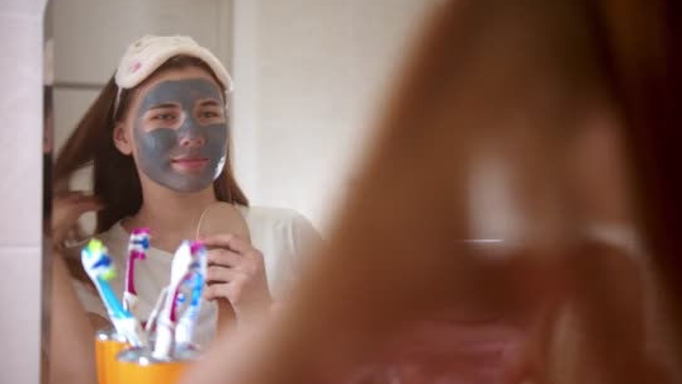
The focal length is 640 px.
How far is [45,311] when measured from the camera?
683 millimetres

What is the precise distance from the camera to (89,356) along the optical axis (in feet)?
2.22

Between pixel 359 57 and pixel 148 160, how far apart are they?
257mm

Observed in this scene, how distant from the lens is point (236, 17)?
692mm

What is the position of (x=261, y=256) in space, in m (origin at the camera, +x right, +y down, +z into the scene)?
(-0.09, 0.07, 0.69)

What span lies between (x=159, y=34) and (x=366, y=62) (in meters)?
0.23

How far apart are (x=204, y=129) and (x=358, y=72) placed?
181 mm

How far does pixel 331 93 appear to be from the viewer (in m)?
0.71

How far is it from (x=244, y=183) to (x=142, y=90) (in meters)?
0.14

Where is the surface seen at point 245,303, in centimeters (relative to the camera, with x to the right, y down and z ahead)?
(-10, 11, 66)

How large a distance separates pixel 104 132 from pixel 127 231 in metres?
0.11

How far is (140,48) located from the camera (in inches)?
26.7

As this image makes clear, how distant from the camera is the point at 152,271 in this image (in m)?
0.67

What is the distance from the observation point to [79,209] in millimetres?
674

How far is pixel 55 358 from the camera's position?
2.25 feet

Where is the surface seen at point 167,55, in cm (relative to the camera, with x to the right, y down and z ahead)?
(-18, -14, 68)

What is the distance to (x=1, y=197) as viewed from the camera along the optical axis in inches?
26.6

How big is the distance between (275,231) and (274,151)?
9 cm
